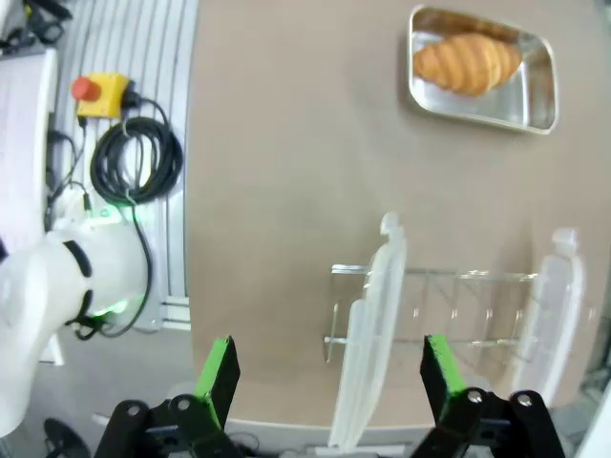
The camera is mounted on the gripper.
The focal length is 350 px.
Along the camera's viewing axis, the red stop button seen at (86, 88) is 16.2 in out.
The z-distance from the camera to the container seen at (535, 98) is 13.2 in.
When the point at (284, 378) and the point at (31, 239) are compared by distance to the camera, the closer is the point at (284, 378).
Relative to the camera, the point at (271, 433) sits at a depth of 57.5 in.
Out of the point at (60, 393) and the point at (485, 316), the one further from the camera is the point at (60, 393).
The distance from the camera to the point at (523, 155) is 14.1 in.
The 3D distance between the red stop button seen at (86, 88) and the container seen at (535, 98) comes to 24.4 in.
